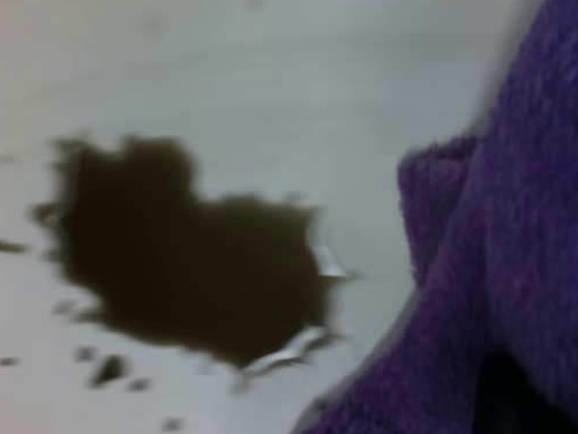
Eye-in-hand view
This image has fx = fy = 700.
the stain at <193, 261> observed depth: 14.8 cm
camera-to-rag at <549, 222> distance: 11.5 cm
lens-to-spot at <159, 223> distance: 14.8 cm
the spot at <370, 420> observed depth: 14.4 cm
